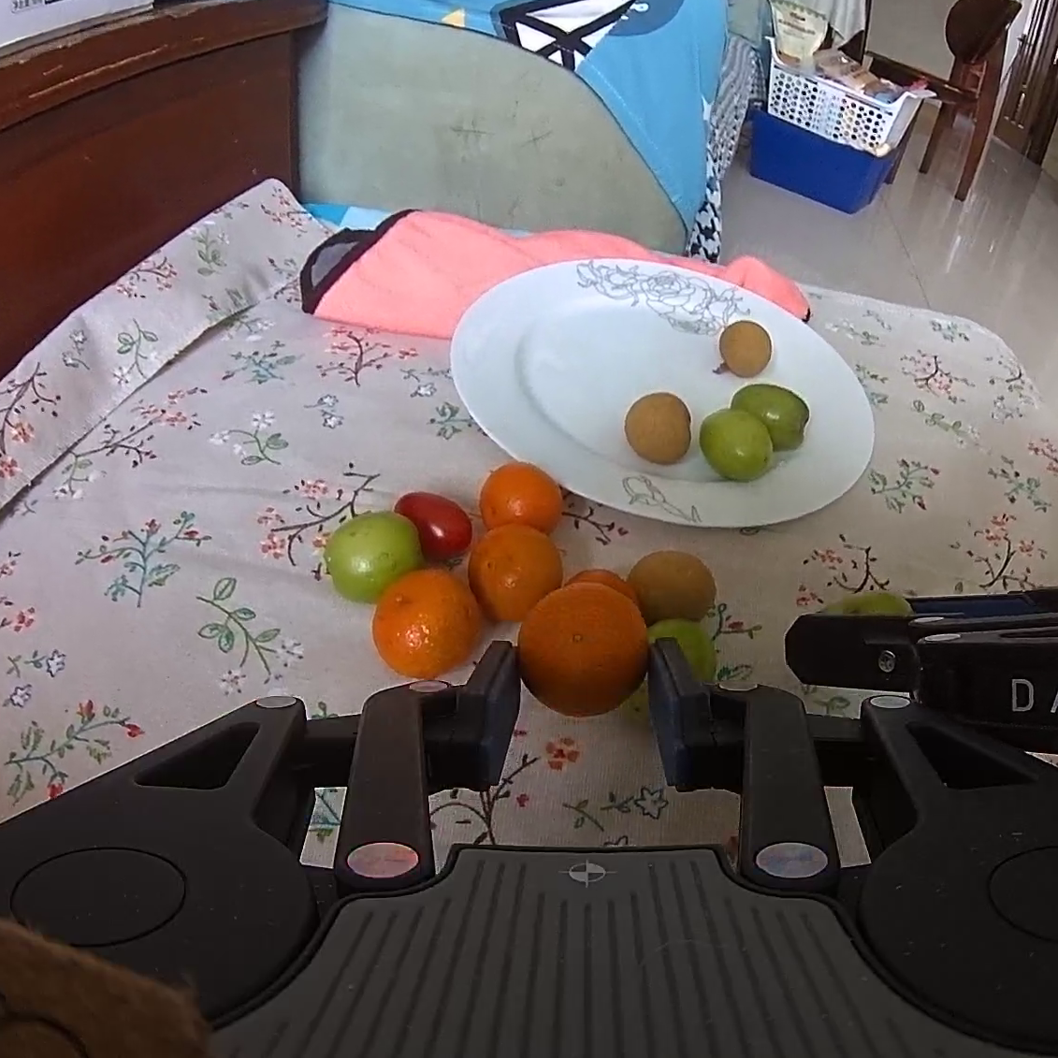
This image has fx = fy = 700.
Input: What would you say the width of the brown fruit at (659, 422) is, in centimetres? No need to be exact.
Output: 3cm
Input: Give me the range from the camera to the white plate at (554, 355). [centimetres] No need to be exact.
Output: 34cm
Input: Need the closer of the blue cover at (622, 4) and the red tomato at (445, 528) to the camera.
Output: the red tomato
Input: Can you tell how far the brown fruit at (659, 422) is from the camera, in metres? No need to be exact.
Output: 0.28m
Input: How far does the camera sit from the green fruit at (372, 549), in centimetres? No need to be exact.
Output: 21cm
